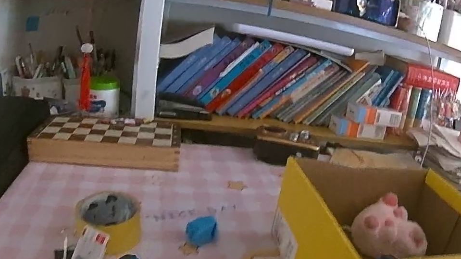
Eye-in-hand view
Prompt: Which side of centre would the wooden chessboard case at (x=106, y=144) appear on in a copy of this photo wrongly mirrored left-to-right twice, right or left?
Response: left

Prompt: Someone sees this photo reflected in a mirror. Which half, left or right, should they look at to find the part of the wooden chessboard case at (x=106, y=144)?
Response: right

